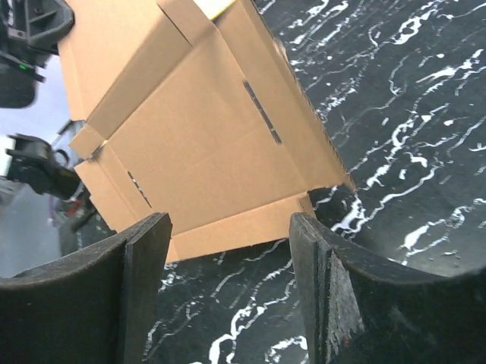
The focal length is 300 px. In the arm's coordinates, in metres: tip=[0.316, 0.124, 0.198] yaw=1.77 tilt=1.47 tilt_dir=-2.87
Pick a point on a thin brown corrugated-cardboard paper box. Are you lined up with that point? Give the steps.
Thin brown corrugated-cardboard paper box: pixel (201, 132)
Going straight down, the gripper lands at: (330, 290)
Offset right in the picture ≈ -0.050 m
Offset up in the picture ≈ 0.108 m
Picture right, in the arm's axes = (cos(yaw), sin(yaw)) = (cos(1.77), sin(1.77)) = (-0.198, 0.980)
Picture up, in the arm's axes = (-sin(yaw), cos(yaw)) = (-0.980, -0.198)
Move = offset right × picture right + offset up × picture up = -0.050 × (-0.198, 0.980) + 0.108 × (-0.980, -0.198) = (-0.096, -0.070) m
Goal = tip + move = (0.316, 0.124) + (-0.096, -0.070) = (0.220, 0.054) m
Length of the move = √((-0.096)² + (-0.070)²) = 0.119 m
Lined up (within 0.02 m)? 0.119 ≥ 0.02, so no
